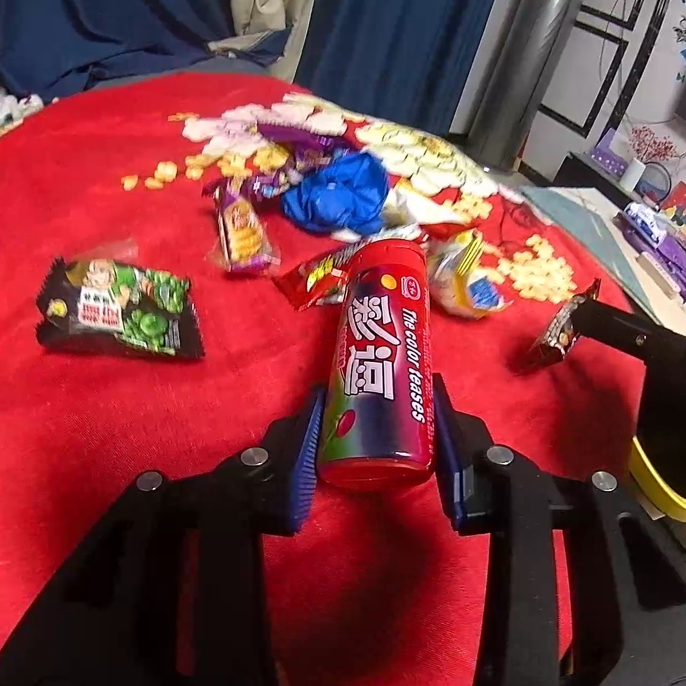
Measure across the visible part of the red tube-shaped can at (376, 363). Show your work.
Physical span ~ 3.0 cm
Opposite edges: (332, 363), (430, 365)
Apparent span = sqrt((430 - 332)**2 + (365 - 363)**2) = 98 px
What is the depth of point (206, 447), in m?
0.11
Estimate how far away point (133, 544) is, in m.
0.04
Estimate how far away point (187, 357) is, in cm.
12.5
